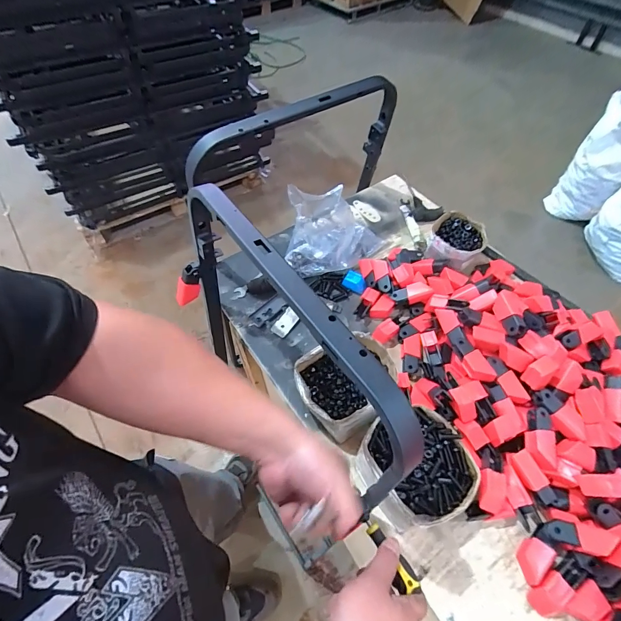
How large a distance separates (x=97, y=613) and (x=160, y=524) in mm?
84

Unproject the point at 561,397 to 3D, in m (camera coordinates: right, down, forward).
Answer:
(0.418, 0.145, 0.602)

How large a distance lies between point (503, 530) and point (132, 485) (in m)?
0.543

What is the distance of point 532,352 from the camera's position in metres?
0.625

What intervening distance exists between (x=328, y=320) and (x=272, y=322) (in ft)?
1.260

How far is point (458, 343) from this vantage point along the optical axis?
0.651 m

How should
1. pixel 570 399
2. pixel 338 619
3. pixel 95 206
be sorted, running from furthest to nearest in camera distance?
pixel 95 206 → pixel 570 399 → pixel 338 619

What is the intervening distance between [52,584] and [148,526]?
0.082 meters

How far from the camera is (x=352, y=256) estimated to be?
2.759 ft

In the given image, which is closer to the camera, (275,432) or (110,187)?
(275,432)

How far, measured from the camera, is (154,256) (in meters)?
1.871

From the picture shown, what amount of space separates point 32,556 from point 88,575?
0.036 metres

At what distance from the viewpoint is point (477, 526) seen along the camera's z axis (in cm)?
55.3

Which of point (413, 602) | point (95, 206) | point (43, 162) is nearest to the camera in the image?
point (413, 602)

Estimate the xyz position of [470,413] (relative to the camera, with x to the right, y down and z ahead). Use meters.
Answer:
(0.267, 0.172, 0.605)

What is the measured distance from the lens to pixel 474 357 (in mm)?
629

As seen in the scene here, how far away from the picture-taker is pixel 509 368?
62.2 centimetres

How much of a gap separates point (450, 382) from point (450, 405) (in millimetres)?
41

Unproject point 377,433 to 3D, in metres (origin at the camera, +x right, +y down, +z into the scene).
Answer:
(0.104, 0.190, 0.556)

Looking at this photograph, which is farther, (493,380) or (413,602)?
(493,380)

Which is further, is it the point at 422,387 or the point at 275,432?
the point at 422,387

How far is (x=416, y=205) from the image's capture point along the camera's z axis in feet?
3.082

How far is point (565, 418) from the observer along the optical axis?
0.578m
